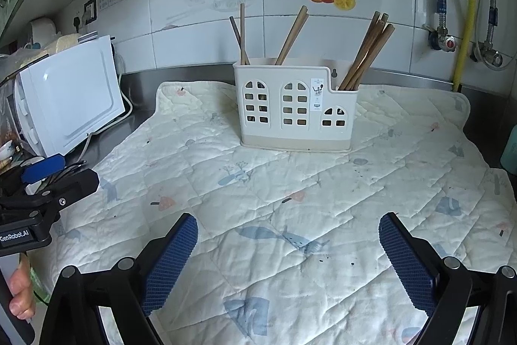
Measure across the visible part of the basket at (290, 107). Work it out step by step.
Actual span ≈ 18.7 cm
Edges: (238, 105), (355, 105)
Span in pixels = 355 − 238 = 117 px
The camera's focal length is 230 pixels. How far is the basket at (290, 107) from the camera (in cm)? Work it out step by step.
Depth = focal length × actual span / span in pixels = 230 × 18.7 / 117 = 36.8 cm
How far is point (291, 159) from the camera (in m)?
0.367
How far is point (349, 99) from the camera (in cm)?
34.1
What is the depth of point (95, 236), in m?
0.216
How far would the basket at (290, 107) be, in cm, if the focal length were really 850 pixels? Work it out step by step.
Depth = focal length × actual span / span in pixels = 850 × 18.7 / 117 = 135.9 cm
